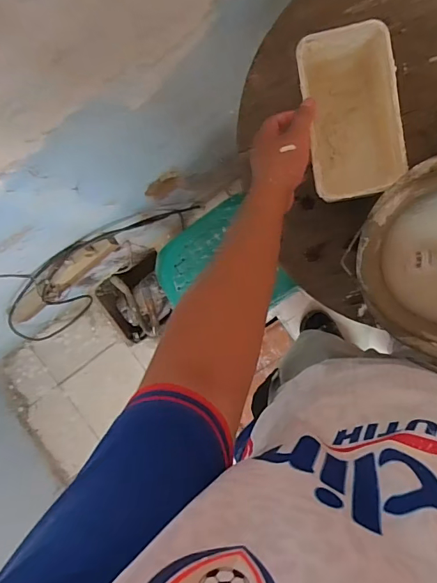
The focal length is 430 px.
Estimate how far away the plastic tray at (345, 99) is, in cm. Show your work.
Edges: (340, 27), (365, 196)
Physical span ≈ 23.2 cm
Apparent span = sqrt((365 - 340)^2 + (196 - 27)^2) = 171 px
Depth = focal length * physical span / apparent span = 430 * 23.2 / 171 = 58.3 cm
